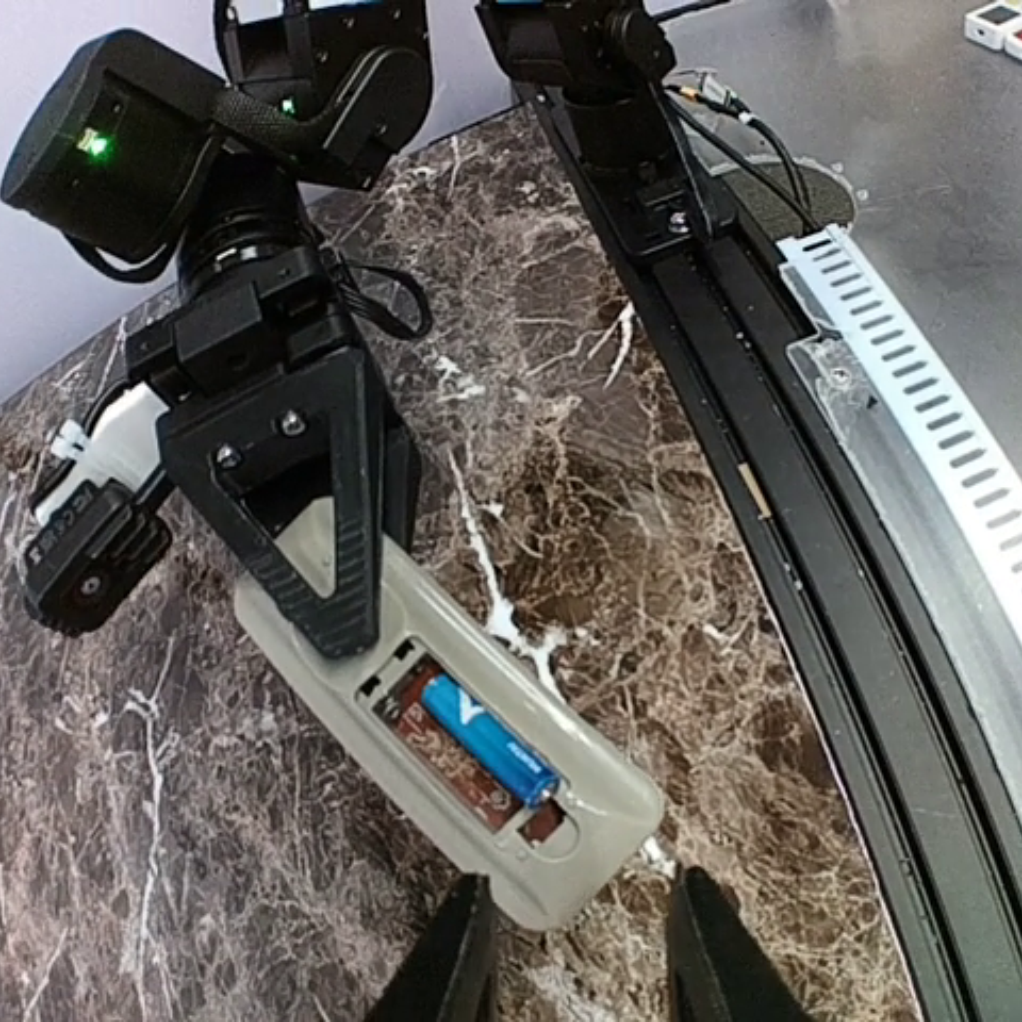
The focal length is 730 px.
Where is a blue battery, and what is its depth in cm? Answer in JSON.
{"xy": [514, 765], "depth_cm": 16.5}
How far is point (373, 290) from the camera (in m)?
0.46
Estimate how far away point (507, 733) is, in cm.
16.9
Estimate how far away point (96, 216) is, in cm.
19.0
